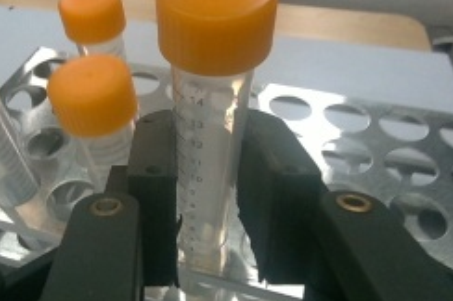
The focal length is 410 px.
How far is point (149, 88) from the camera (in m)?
0.19
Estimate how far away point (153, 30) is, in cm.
36.4
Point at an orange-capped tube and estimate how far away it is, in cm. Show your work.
Location: (91, 93)
Edge pixels: (70, 134), (133, 98)
Apparent span = sqrt((133 - 70)^2 + (134 - 98)^2) = 73 px
True span ≈ 1.8 cm
Distance from the camera = focal length * true span / apparent span = 410 * 1.8 / 73 = 10.1 cm
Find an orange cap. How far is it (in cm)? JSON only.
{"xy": [218, 0], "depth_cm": 6.0}
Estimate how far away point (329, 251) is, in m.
0.07
